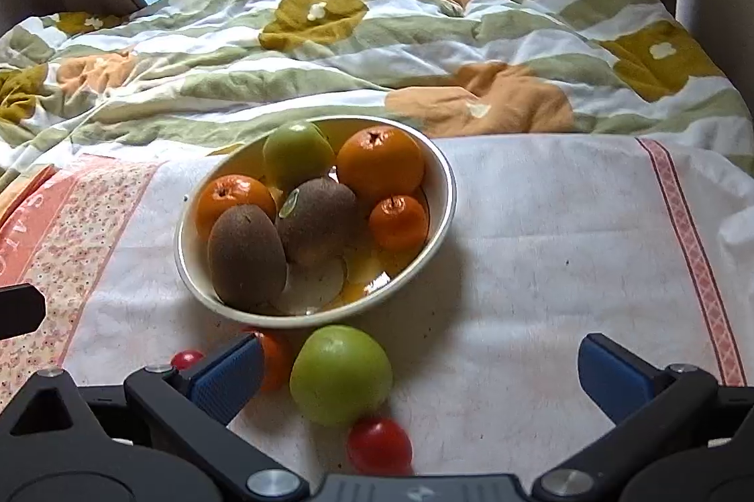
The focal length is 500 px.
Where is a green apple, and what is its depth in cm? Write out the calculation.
Position in the image: (341, 374)
Endpoints: (311, 334), (365, 415)
Apparent span = sqrt((365 - 311)^2 + (415 - 334)^2) = 97 px
Real span ≈ 5.0 cm
Depth = focal length * real span / apparent span = 500 * 5.0 / 97 = 25.8 cm
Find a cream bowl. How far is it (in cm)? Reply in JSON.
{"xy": [445, 203], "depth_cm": 32.5}
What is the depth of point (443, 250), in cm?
34.4
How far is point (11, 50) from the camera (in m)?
1.04
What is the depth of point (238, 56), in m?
0.98
